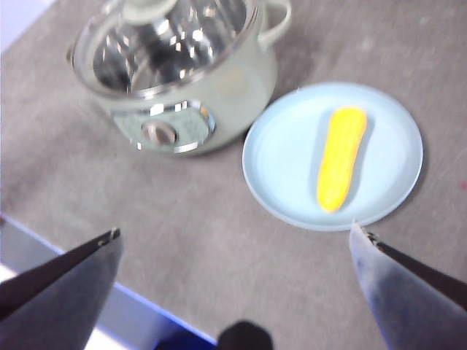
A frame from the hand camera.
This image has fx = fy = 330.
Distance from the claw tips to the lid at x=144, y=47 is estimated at 43 centimetres.
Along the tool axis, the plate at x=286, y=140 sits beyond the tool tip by 30 centimetres.
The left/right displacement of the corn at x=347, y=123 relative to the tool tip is 12 centimetres to the right.
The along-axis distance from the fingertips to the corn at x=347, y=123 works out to 25 centimetres.
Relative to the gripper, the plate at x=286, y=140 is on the right.
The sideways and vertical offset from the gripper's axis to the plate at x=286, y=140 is 6 centimetres to the right and 4 centimetres down.
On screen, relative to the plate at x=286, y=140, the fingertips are lower.
